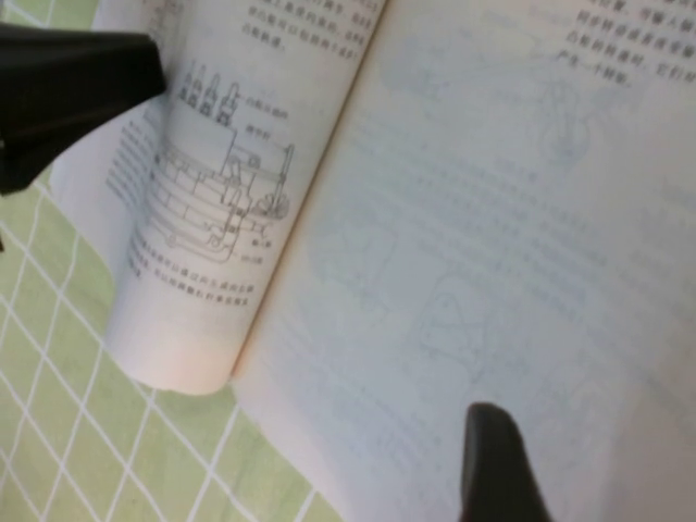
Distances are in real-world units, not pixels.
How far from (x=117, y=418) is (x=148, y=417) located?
0.027m

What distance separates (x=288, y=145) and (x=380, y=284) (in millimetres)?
54

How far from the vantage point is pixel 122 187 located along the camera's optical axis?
0.301 m

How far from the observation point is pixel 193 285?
8.96 inches

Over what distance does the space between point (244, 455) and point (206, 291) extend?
0.080m

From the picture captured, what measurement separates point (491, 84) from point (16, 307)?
12.99 inches

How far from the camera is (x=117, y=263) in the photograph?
0.306 metres

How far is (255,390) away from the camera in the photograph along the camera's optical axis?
253 millimetres

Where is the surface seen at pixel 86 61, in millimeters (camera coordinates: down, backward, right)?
(-77, -240, -94)

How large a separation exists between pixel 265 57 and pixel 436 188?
6.6cm

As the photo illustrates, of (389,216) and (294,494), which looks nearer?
(389,216)

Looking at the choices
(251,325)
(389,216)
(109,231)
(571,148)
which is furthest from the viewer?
(109,231)

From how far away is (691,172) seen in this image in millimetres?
159

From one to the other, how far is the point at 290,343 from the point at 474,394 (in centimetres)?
7.4

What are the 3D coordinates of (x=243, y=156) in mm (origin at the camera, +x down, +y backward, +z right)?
(-39, -213, -33)

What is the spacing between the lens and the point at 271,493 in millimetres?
260

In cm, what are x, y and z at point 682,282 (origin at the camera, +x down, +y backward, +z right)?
(0.2, -16.0, 8.1)

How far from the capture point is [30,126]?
0.241 meters

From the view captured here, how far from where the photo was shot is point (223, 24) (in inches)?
8.14

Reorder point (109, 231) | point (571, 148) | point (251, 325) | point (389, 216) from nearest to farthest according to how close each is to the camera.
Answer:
point (571, 148) < point (389, 216) < point (251, 325) < point (109, 231)

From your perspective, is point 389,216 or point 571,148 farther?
point 389,216

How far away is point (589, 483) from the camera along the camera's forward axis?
6.85 inches
